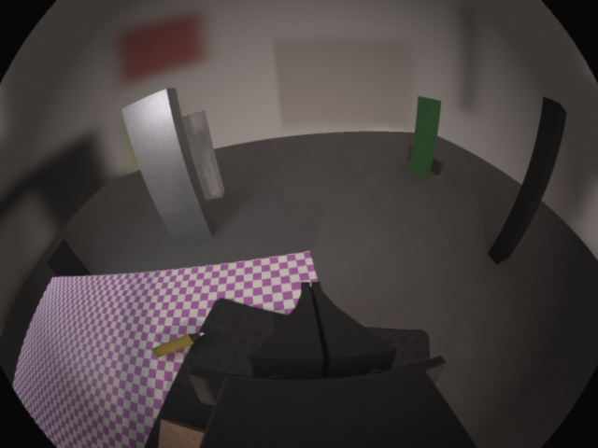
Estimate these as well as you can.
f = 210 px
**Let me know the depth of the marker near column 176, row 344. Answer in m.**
Approximately 0.25m

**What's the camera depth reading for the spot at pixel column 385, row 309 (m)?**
Approximately 1.02m

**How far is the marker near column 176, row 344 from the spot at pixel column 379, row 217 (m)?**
Approximately 1.71m

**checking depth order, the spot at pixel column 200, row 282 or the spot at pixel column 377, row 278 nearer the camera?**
The spot at pixel column 200, row 282

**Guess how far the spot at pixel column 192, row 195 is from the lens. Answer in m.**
Approximately 1.36m

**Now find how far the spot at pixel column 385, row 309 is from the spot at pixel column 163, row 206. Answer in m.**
Approximately 1.70m

